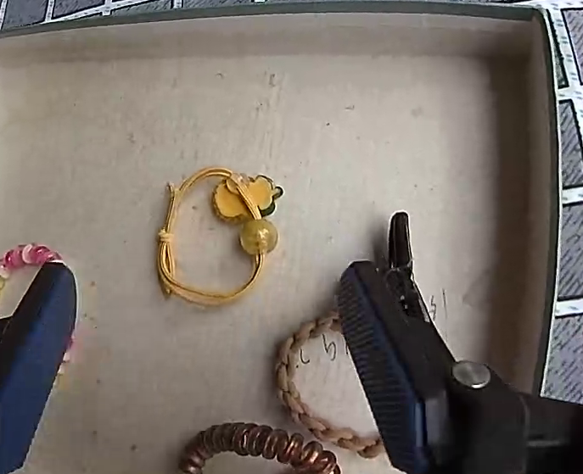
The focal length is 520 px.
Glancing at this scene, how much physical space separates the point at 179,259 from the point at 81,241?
0.166 feet

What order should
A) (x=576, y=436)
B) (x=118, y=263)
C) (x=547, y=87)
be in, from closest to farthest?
(x=576, y=436) < (x=547, y=87) < (x=118, y=263)

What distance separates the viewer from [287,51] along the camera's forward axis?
0.674 feet

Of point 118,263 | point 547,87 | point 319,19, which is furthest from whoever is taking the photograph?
point 118,263

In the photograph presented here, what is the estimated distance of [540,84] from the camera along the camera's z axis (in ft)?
0.521

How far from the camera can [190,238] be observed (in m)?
0.206

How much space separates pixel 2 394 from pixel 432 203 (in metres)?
0.153

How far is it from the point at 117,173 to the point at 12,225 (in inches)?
2.63

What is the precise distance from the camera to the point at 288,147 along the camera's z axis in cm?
20.2

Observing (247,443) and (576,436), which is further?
(247,443)

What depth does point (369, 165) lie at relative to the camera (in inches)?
7.58

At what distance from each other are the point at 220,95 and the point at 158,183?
0.046 m

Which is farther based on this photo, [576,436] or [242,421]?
[242,421]

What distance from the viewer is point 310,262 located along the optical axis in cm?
19.3

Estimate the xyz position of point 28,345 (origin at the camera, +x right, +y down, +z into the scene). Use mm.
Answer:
(-45, 21, 83)

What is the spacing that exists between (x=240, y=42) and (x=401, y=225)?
100mm

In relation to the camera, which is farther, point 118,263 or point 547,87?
point 118,263

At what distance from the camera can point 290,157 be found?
20.1 centimetres

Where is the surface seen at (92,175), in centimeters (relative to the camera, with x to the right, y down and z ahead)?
(-9.0, -2.7, 22.4)

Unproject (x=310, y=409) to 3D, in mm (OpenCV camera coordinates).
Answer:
(8, 63, 183)

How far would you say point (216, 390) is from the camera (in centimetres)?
19.4

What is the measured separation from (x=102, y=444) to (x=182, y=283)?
0.082 m

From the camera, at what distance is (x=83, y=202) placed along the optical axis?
0.223 meters
